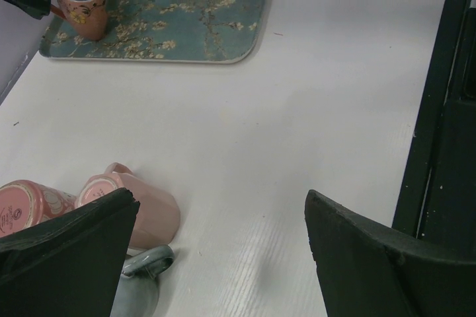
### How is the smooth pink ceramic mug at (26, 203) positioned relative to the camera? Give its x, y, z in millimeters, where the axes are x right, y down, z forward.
(-217, 45, 306)

